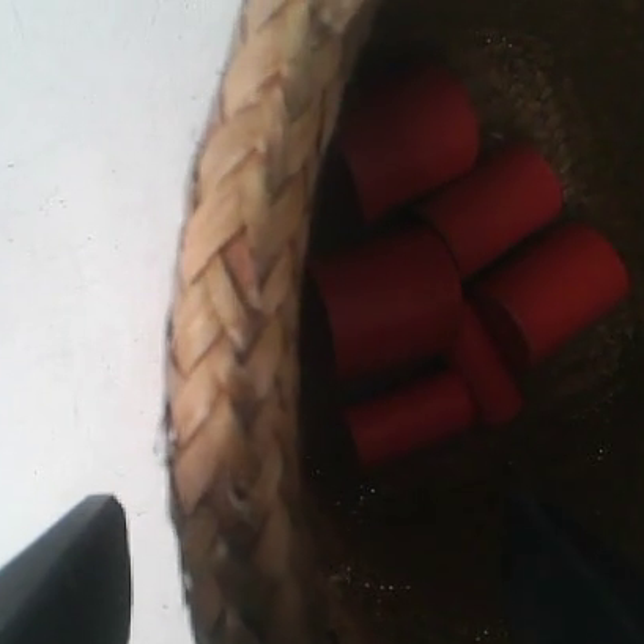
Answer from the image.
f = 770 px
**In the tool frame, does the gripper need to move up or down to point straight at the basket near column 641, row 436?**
down

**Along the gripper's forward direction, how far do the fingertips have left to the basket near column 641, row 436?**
0.189 meters

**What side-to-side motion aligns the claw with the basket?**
0.138 meters to the right

